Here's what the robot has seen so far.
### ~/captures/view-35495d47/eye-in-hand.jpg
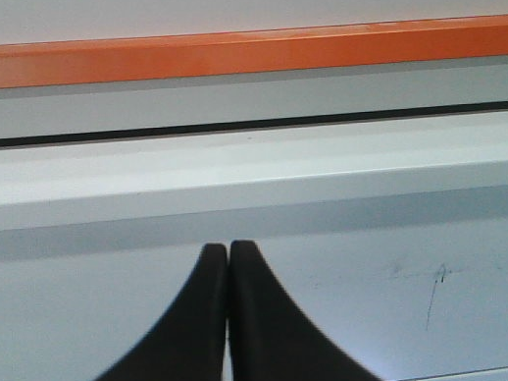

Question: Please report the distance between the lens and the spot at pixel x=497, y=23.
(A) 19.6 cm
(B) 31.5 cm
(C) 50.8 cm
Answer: (B) 31.5 cm

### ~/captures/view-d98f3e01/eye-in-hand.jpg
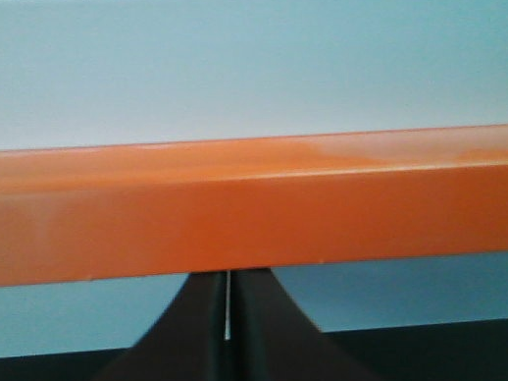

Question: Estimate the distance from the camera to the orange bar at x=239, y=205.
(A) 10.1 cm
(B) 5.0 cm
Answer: (A) 10.1 cm

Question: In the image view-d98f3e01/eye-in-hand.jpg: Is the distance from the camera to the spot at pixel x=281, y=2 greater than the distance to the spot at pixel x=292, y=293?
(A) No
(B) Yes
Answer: (A) No

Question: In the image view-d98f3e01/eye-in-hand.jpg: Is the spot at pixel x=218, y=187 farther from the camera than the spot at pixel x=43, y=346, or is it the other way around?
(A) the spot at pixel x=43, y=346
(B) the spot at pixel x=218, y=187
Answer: (A) the spot at pixel x=43, y=346

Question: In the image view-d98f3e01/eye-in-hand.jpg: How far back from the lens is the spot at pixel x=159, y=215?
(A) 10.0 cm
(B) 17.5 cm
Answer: (A) 10.0 cm

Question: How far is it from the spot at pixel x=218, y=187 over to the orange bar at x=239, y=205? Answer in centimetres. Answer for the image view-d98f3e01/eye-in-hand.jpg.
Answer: 0.6 cm

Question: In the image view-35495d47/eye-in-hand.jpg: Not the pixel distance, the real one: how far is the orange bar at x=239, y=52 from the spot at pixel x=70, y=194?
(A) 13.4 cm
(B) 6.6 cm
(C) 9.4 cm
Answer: (A) 13.4 cm

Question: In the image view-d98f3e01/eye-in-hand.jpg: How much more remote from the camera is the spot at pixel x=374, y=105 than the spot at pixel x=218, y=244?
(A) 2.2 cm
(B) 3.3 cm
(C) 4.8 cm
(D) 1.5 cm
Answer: (B) 3.3 cm

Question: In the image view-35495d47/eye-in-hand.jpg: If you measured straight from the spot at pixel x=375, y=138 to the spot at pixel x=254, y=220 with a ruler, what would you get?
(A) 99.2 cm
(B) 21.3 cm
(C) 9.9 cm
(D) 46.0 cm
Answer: (C) 9.9 cm

